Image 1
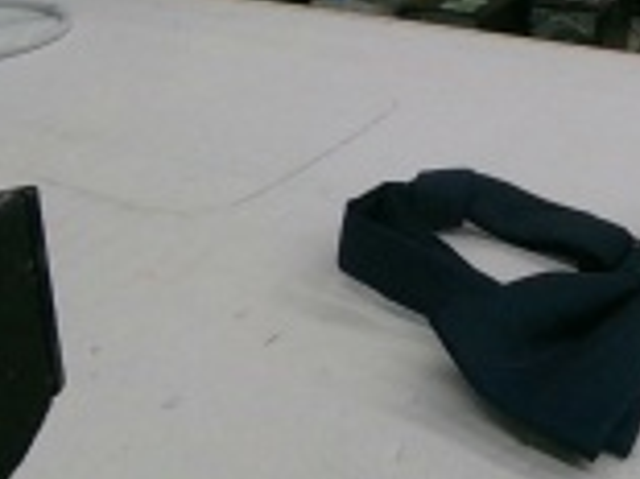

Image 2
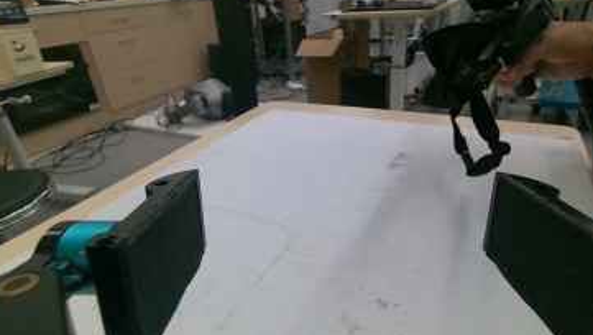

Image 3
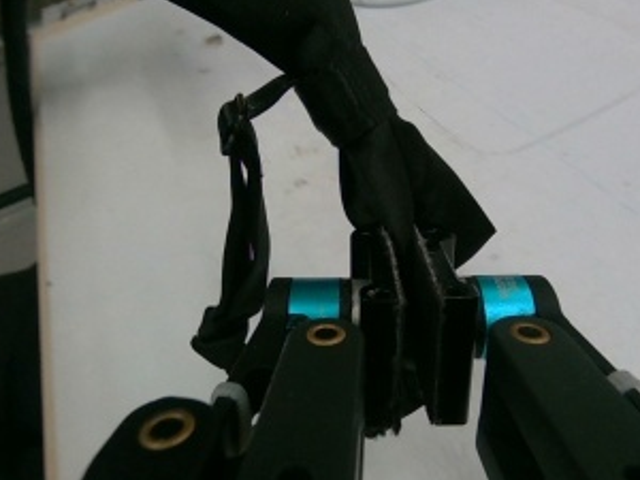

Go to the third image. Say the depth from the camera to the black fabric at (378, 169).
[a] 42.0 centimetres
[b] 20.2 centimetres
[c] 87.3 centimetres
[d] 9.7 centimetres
d
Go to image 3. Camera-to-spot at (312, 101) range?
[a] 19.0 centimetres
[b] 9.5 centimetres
b
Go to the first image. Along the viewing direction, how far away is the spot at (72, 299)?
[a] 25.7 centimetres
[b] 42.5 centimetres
a
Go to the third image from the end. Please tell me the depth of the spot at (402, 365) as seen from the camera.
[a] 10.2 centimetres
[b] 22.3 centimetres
b
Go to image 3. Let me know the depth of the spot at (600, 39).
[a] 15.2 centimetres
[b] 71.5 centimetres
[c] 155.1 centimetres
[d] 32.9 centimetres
d
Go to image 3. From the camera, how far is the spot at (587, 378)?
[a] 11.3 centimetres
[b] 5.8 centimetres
b
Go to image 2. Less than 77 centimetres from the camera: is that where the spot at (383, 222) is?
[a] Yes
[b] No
a
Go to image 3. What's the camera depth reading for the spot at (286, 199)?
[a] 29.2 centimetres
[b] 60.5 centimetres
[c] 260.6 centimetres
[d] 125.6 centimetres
a
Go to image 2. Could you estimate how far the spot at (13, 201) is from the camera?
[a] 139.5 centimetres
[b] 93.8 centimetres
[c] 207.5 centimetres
b
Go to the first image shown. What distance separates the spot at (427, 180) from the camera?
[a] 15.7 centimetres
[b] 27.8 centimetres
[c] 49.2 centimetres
b
